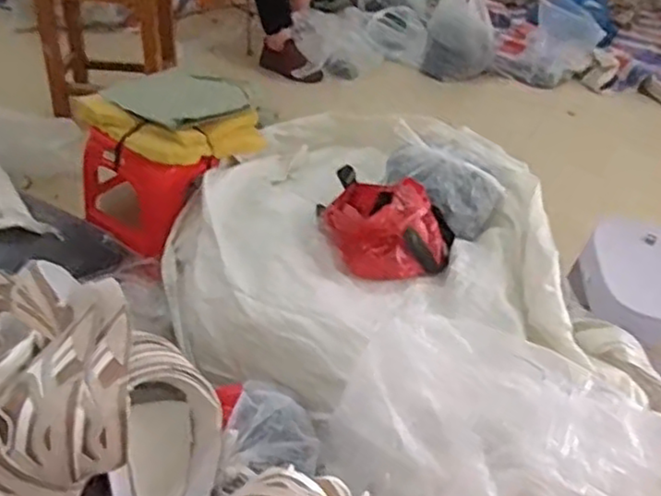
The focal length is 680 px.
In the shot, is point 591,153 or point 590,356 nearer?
point 590,356

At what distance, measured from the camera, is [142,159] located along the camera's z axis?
1384 mm

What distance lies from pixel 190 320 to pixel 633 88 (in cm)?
187.8

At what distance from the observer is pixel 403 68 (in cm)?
243.1

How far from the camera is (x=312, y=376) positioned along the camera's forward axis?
3.608 ft

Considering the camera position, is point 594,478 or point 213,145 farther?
point 213,145

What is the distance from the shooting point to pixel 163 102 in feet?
4.66

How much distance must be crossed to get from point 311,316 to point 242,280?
5.73 inches

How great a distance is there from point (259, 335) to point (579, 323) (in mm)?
516

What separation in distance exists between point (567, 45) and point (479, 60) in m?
0.30

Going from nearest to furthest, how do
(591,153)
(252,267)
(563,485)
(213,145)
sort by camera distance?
(563,485)
(252,267)
(213,145)
(591,153)

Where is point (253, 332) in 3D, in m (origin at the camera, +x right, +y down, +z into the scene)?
(-0.127, 0.139, 1.126)

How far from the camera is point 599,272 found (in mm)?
1149

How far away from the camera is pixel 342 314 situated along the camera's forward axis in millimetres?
1145

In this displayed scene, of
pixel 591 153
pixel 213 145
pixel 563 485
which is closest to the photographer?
pixel 563 485

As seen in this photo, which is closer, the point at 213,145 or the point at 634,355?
the point at 634,355

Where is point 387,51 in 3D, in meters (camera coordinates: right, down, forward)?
(0.203, -0.705, 2.463)

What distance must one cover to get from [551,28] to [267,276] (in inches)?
67.15

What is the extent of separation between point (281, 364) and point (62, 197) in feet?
2.82

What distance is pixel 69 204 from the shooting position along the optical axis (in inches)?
65.36

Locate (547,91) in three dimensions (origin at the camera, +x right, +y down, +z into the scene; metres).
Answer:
(0.761, -0.546, 2.420)

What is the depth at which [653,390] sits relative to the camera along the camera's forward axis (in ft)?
3.47

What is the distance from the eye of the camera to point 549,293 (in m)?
1.12
